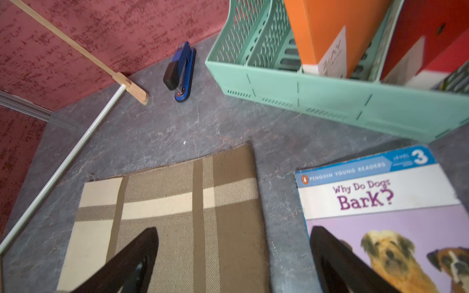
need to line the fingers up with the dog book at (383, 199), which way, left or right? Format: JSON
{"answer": "right"}
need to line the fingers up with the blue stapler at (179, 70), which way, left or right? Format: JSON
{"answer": "left"}
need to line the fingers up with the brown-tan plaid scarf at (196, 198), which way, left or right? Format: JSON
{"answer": "left"}
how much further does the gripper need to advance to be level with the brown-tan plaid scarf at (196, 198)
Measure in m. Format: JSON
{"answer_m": 0.163}
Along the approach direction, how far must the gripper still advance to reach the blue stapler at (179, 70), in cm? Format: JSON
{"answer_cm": 35.8}
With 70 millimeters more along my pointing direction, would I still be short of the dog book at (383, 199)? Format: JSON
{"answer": true}
